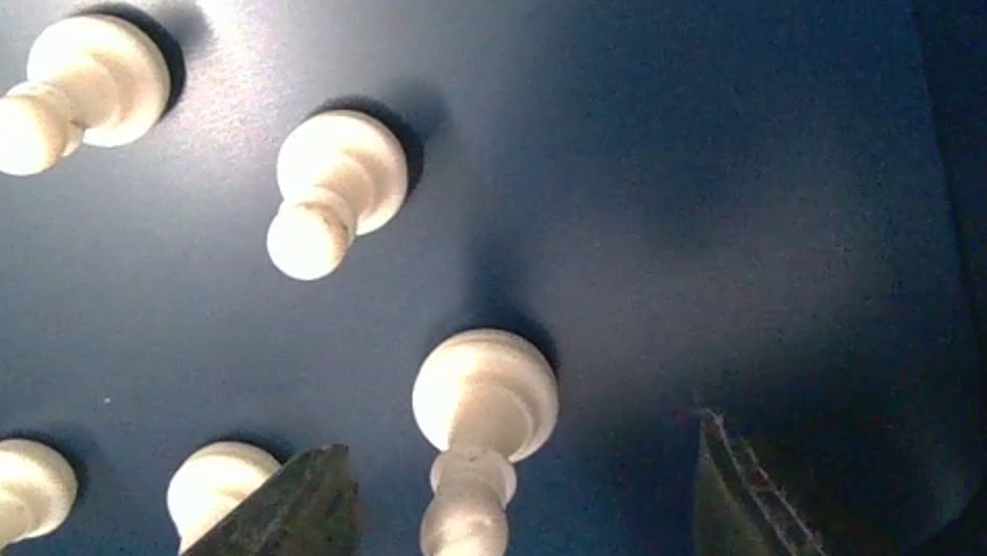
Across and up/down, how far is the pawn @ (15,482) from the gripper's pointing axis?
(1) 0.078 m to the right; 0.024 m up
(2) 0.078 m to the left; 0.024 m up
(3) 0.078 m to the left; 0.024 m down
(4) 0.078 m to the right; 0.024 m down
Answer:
3
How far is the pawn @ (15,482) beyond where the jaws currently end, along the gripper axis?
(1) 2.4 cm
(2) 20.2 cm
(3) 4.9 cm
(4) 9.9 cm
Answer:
1
